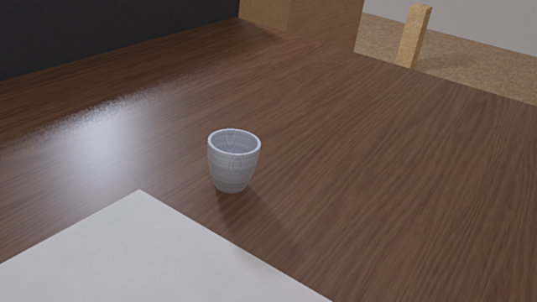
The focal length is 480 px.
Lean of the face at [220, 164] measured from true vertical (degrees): 6
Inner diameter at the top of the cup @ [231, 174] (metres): 0.051
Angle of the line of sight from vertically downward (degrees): 60
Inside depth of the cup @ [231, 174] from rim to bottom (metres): 0.051
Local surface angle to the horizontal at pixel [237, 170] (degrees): 83
